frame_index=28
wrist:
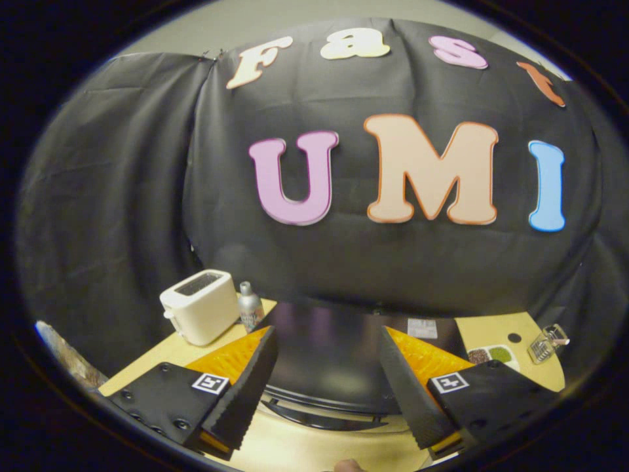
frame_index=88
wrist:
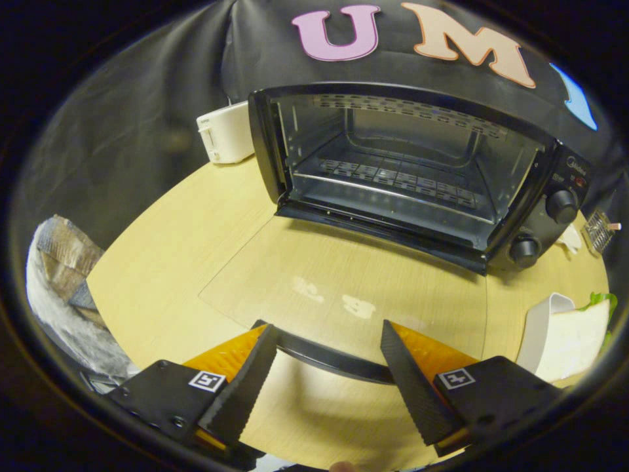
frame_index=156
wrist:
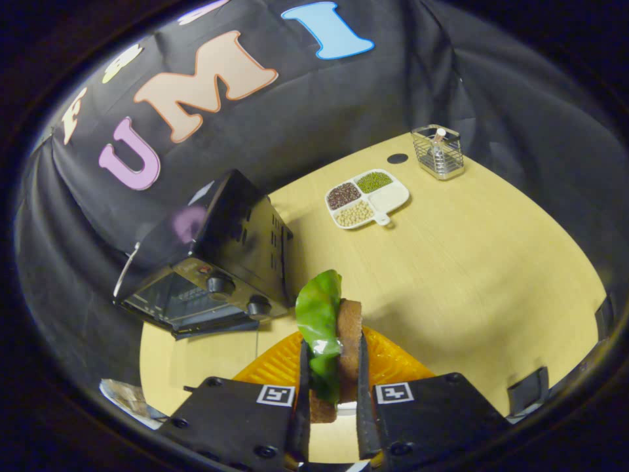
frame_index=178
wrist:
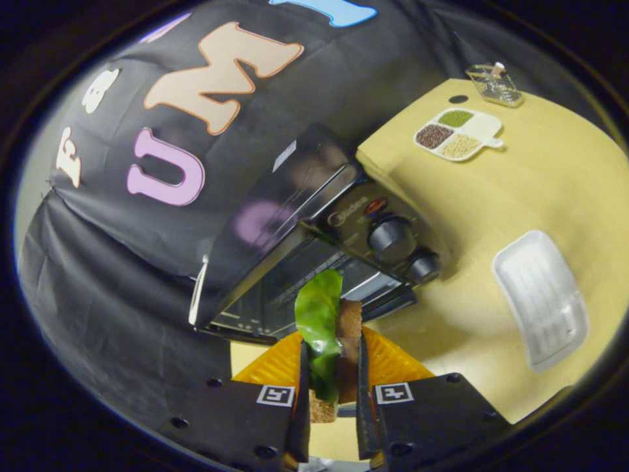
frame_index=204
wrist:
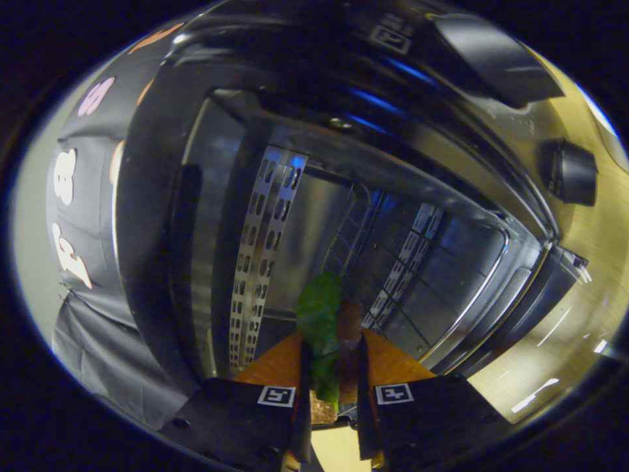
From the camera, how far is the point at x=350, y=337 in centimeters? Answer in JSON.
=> {"estimate_cm": 10.0}
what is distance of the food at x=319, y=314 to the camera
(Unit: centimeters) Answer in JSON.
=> {"estimate_cm": 11.5}
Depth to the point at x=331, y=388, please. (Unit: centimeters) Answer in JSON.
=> {"estimate_cm": 8.4}
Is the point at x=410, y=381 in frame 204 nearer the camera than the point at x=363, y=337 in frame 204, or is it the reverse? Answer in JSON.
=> {"estimate": "point at x=410, y=381 in frame 204"}
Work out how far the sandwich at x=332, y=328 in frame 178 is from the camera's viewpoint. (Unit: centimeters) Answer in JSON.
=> {"estimate_cm": 11.1}
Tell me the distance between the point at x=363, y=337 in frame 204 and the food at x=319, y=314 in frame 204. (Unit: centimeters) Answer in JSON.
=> {"estimate_cm": 3.0}
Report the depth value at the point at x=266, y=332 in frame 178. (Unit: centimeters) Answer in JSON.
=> {"estimate_cm": 31.8}
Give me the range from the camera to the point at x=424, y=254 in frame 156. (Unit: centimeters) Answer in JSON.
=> {"estimate_cm": 28.6}
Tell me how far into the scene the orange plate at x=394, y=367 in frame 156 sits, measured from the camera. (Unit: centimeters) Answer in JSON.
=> {"estimate_cm": 7.9}
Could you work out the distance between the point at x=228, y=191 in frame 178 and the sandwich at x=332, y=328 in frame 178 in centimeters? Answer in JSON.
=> {"estimate_cm": 66.1}
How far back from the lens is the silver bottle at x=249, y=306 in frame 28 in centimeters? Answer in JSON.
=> {"estimate_cm": 46.1}
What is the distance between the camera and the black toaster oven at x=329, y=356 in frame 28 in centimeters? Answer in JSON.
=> {"estimate_cm": 24.8}
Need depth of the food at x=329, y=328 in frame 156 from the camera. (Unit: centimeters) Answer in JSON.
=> {"estimate_cm": 11.1}
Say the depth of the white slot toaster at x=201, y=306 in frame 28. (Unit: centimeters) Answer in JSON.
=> {"estimate_cm": 44.4}
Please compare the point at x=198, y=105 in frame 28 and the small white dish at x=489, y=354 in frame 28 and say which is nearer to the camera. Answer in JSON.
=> {"estimate": "small white dish at x=489, y=354 in frame 28"}
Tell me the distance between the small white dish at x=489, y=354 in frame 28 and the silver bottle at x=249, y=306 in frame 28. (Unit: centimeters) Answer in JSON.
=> {"estimate_cm": 61.7}
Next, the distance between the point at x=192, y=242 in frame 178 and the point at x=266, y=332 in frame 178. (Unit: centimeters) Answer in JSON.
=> {"estimate_cm": 64.5}
